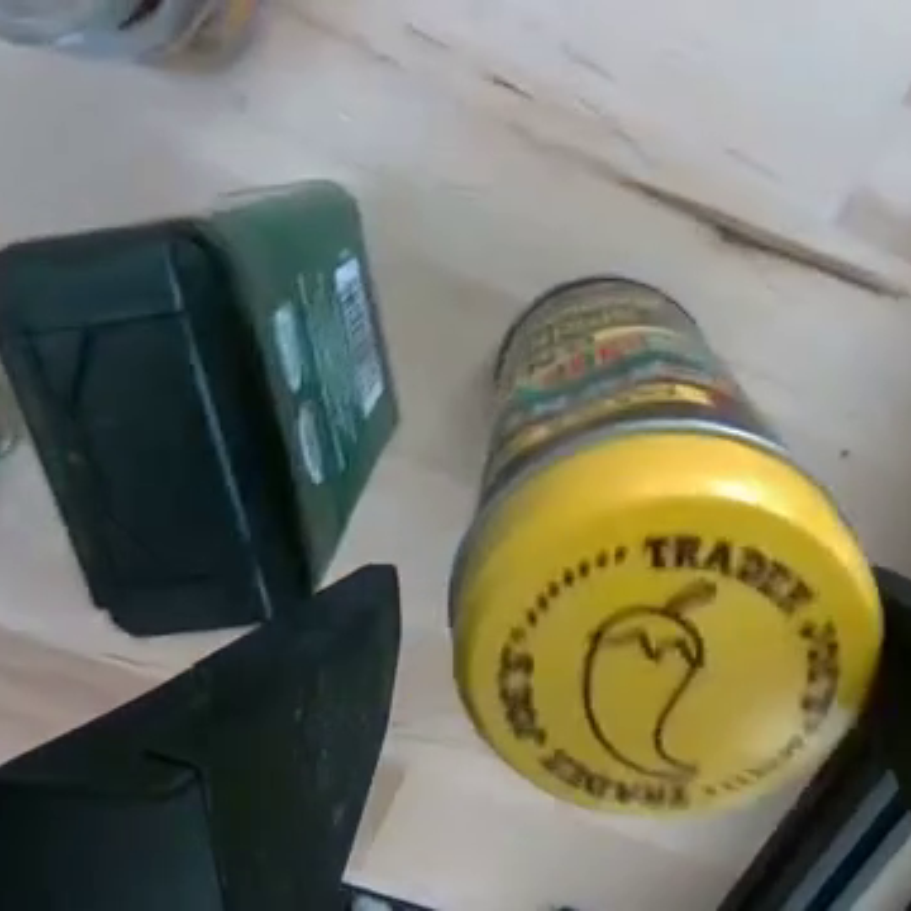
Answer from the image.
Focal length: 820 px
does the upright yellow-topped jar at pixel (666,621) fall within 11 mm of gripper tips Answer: No
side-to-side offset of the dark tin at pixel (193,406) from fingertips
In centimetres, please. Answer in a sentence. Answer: The lateral move that lines the hand up with the dark tin at pixel (193,406) is 5.7 cm left.
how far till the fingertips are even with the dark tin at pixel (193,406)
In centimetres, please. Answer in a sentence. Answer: Along the gripper's pointing direction, the dark tin at pixel (193,406) lies ahead of the fingertips by 0.6 cm.
